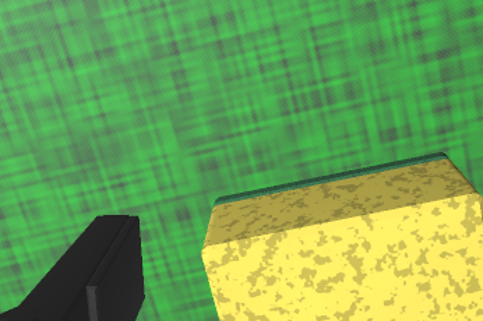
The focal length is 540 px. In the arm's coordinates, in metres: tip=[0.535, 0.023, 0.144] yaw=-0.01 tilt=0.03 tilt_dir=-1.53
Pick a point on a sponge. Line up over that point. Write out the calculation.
Sponge: pixel (352, 275)
Where the gripper would land: (303, 150)
Gap right in the image ≈ 0.013 m
Gap up in the image ≈ -0.028 m
Image right, in the arm's axes = (cos(yaw), sin(yaw)) = (cos(-0.01), sin(-0.01)) = (1.000, -0.010)
Image up, in the arm's axes = (-sin(yaw), cos(yaw)) = (0.010, 1.000)
Move = gap right * image right + gap up * image up = 0.013 * (1.000, -0.010) + (-0.028) * (0.010, 1.000) = (0.013, -0.028) m
New position = tip + move = (0.535, 0.023) + (0.013, -0.028) = (0.548, -0.005) m
Distance to move = sqrt(0.013^2 + (-0.028)^2) = 0.031 m
Already lined up (within 0.02 m)? 0.031 >= 0.02, so no
